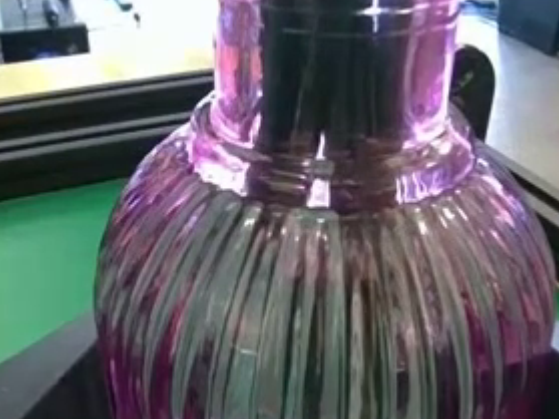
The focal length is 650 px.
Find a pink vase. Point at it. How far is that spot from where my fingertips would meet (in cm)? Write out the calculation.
Where the fingertips would meet: at (324, 337), depth ≈ 10.9 cm
Pink vase: at (325, 283), depth ≈ 6.9 cm
Ahead = object depth - fingertip depth = 6.9 - 10.9 = -4.0 cm
Right of the fingertips ≈ -0.4 cm
Down from the fingertips ≈ -1.2 cm
Total distance = sqrt(ahead^2 + right^2 + down^2) = sqrt((-4.0)^2 + (-0.4)^2 + (-1.2)^2) = 4.2 cm
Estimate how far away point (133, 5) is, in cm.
333.4
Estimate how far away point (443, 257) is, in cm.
7.2
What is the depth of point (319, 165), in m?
0.070
